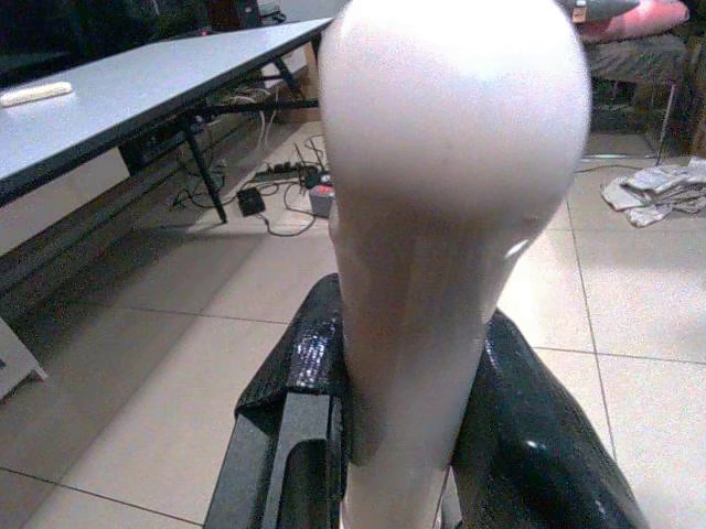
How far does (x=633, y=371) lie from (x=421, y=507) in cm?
101.4

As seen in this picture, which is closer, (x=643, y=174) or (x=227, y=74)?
(x=227, y=74)

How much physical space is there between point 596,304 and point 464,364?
1.165 metres

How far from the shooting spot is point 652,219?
130.6 cm

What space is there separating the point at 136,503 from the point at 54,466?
0.235 m

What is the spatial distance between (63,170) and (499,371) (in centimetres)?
62.6

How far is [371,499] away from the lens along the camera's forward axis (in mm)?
82

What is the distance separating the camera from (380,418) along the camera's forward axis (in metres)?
0.068

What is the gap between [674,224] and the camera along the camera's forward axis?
127.9cm

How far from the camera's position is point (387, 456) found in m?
0.072

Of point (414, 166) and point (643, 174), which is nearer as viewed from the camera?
point (414, 166)

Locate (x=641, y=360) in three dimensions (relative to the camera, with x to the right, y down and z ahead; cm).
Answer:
(59.2, 20.1, 93.6)

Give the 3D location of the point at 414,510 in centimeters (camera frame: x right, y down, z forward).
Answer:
(1.1, 4.7, 8.7)

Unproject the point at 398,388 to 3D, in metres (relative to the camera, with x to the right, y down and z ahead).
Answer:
(0.006, 0.017, 0.062)

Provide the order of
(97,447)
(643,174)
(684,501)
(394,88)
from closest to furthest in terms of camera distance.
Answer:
1. (394,88)
2. (684,501)
3. (97,447)
4. (643,174)

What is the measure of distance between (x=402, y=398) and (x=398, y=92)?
41mm

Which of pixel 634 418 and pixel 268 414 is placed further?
pixel 634 418

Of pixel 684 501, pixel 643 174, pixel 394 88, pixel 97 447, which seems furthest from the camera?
pixel 643 174

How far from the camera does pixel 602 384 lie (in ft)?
2.984

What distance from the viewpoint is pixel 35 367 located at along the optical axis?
3.778 feet

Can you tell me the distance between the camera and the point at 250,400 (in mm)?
63

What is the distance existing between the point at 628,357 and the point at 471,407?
1052mm

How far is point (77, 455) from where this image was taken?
3.110ft
